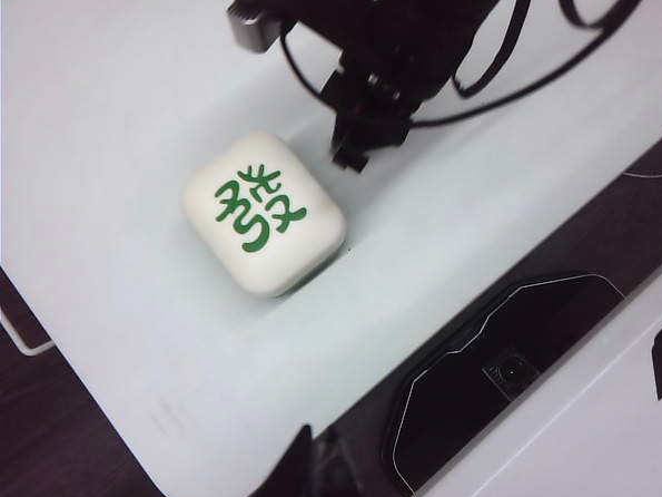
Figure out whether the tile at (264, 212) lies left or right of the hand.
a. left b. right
a
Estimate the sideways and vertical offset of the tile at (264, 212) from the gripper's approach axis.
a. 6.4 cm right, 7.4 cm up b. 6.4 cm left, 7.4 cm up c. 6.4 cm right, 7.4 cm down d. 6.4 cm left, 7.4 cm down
d
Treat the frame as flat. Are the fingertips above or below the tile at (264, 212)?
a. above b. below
b
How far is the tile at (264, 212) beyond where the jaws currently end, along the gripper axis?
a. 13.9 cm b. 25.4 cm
b
